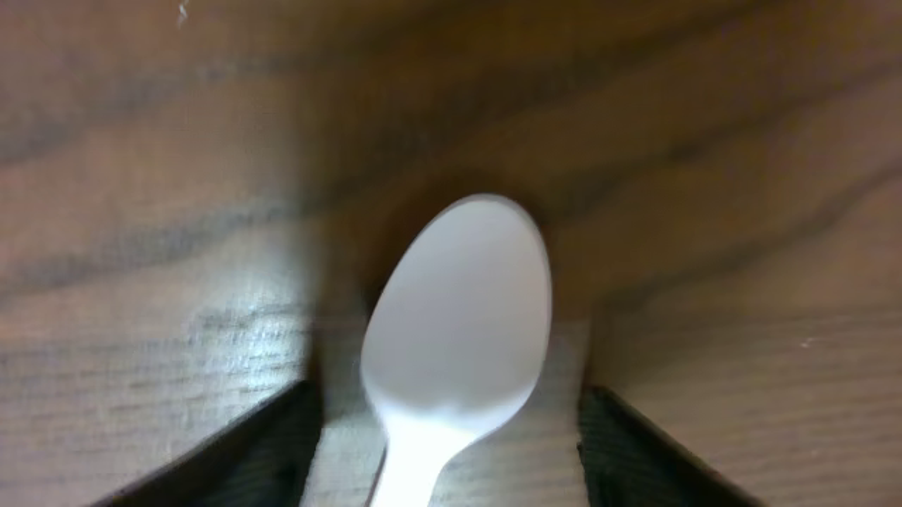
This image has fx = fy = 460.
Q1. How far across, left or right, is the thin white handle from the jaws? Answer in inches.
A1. Left 0.3 in.

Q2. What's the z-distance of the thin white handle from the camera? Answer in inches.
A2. 3.9 in.

